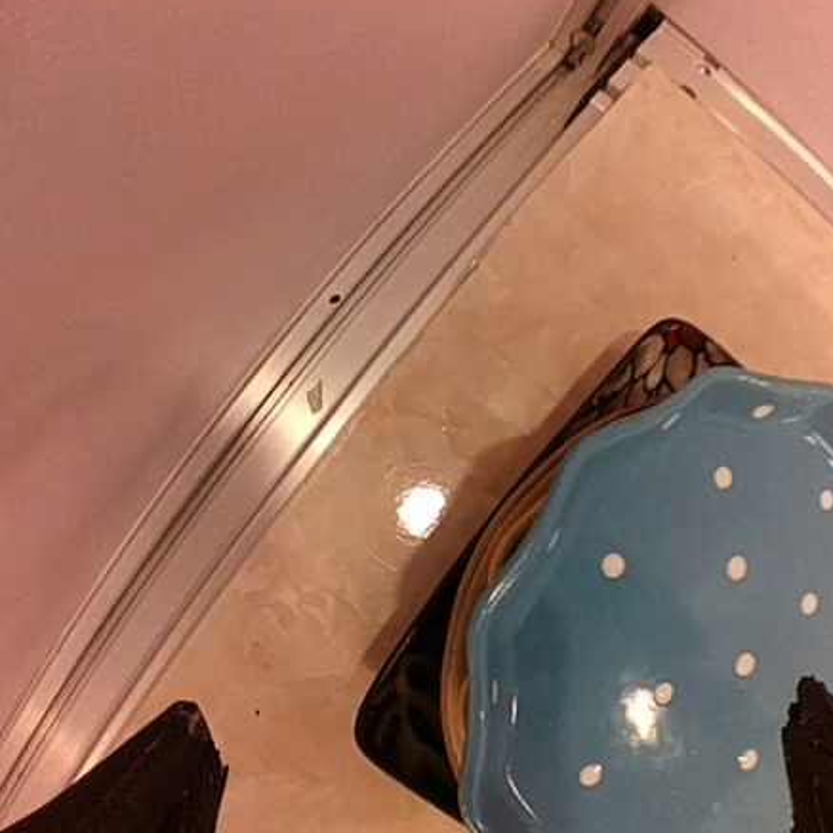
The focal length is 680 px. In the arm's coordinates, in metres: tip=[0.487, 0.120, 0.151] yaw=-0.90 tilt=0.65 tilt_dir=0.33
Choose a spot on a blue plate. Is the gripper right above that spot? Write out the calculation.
Blue plate: pixel (731, 544)
Where the gripper would land: (405, 622)
Offset right in the image: about 0.096 m
Offset up in the image: about 0.022 m
Image right, in the arm's axes = (cos(yaw), sin(yaw)) = (cos(-0.90), sin(-0.90)) = (0.622, -0.783)
Image up, in the arm's axes = (-sin(yaw), cos(yaw)) = (0.783, 0.622)
Move = offset right * image right + offset up * image up = 0.096 * (0.622, -0.783) + 0.022 * (0.783, 0.622) = (0.077, -0.061) m
Goal = tip + move = (0.487, 0.120) + (0.077, -0.061) = (0.564, 0.059) m
Length of the move = sqrt(0.077^2 + (-0.061)^2) = 0.098 m
Lined up (within 0.02 m)? 0.098 >= 0.02, so no
